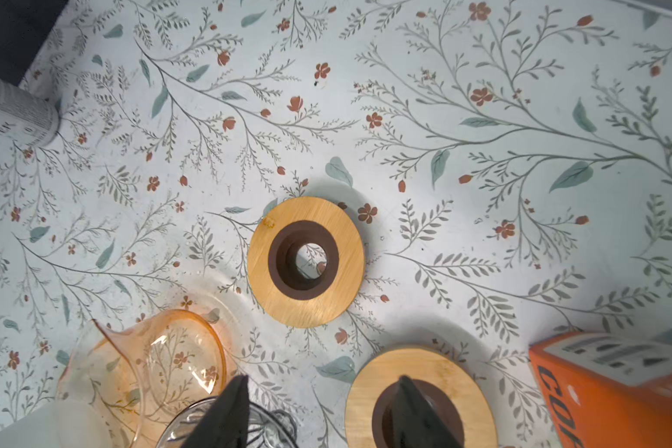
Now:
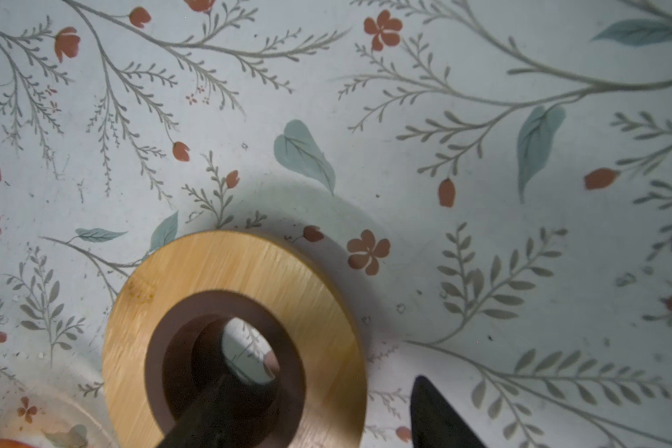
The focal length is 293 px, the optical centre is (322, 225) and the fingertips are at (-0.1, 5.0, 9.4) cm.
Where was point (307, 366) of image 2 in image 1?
[339, 248]
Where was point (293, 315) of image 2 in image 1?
[334, 229]
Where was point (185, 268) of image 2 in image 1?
[289, 211]
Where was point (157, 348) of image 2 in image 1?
[274, 247]
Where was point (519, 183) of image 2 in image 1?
[432, 182]
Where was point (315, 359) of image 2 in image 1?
[343, 244]
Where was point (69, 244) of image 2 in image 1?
[220, 215]
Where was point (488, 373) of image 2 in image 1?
[422, 266]
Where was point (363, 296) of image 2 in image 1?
[365, 232]
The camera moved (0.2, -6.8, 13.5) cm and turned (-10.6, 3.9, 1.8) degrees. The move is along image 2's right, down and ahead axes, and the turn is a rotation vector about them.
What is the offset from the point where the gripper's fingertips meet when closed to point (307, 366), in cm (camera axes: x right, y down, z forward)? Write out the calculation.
Same point in image 1: (339, 248)
Lens distortion: small
Corrected for the turn = (339, 248) rotated by (10.6, -3.9, -1.8) degrees = (319, 193)
Shift in y = 193 − 366 = -173 px
Pixels from centre = 193 − 225 = -32 px
Depth = (focal length × move down − pixels from centre × move ahead) ÷ shift = (293 × (-6.8) − (-32) × 13.5) ÷ (-173) = (-1992.4 − (-432)) ÷ (-173) = -1560.4 ÷ (-173) = 9.0 cm
Right of the camera ≈ -0.5 cm
Down from the camera ≈ 4.1 cm
From the fingertips = (right, down, depth) − fingertips = (-0.5, 4.1, 9.0) − (-0.1, 5.0, 9.4) = (-0.4, -0.9, -0.4) cm
Is that point where the fingertips would close? maybe
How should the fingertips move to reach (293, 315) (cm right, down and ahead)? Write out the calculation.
Same point in image 1: (334, 229)
Lens distortion: small
Corrected for the turn = (334, 229) rotated by (10.6, -3.9, -1.8) degrees = (313, 174)
Shift in y = 174 − 315 = -141 px
Pixels from centre = 174 − 225 = -51 px
Depth = (focal length × move down − pixels from centre × move ahead) ÷ shift = (293 × (-6.8) − (-51) × 13.5) ÷ (-141) = (-1992.4 − (-688.5)) ÷ (-141) = -1303.9 ÷ (-141) = 9.2 cm
Right of the camera = (x − centre x) × depth ÷ focal length = (293 − 322) × 9.2 ÷ 293 = -0.9 cm
Down from the camera = (y − centre y) × depth ÷ focal length = (315 − 225) × 9.2 ÷ 293 = 2.8 cm
From the fingertips = (right, down, depth) − fingertips = (-0.9, 2.8, 9.2) − (-0.1, 5.0, 9.4) = (-0.8, -2.2, -0.2) cm
Is that point where the fingertips would close? no
